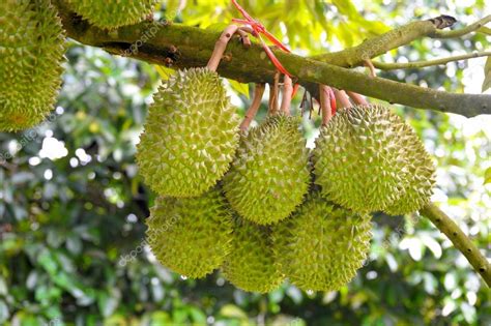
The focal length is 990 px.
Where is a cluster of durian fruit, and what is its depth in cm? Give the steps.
Position in the image: (271, 186)
Opposite edges: (141, 174), (427, 199)
Size in the image = √((427 - 141)² + (199 - 174)²) = 287 px
Real size ≈ 53.9 cm
Distance = focal length × real size / size in the image = 990 × 53.9 / 287 = 185.9 cm
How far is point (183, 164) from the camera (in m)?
1.753
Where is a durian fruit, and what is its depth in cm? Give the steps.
Position in the image: (189, 135)
Opposite edges: (171, 195), (207, 68)
Size in the image = √((207 - 171)² + (195 - 68)²) = 132 px
Real size ≈ 23.6 cm
Distance = focal length × real size / size in the image = 990 × 23.6 / 132 = 177.0 cm
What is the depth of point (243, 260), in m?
1.928
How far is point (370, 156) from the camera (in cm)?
182.5
